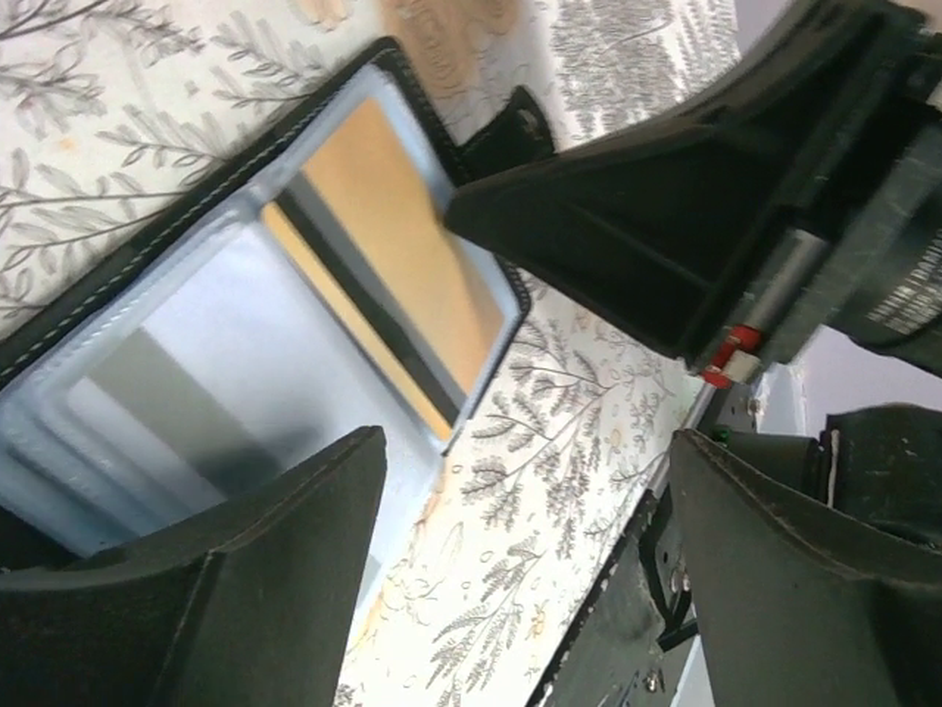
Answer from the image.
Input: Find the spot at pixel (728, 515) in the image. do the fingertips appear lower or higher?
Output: higher
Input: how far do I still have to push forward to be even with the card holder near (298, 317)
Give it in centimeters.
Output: 2.0 cm
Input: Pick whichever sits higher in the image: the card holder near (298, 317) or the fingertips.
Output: the card holder near (298, 317)
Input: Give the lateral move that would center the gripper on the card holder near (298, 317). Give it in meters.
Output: 0.053 m left
